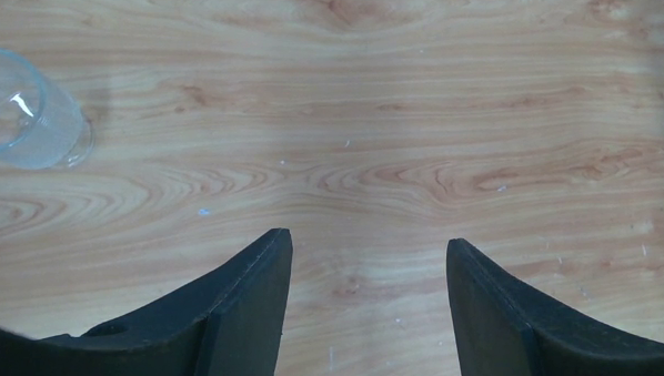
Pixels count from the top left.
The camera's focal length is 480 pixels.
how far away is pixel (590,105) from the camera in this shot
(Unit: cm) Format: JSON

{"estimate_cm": 50.6}

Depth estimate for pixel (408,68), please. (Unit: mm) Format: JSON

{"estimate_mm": 479}

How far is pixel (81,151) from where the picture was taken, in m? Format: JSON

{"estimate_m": 0.410}

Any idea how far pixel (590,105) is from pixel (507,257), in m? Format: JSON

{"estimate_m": 0.197}

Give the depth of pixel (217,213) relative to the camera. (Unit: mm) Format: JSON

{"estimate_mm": 437}

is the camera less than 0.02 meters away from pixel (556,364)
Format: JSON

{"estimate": false}

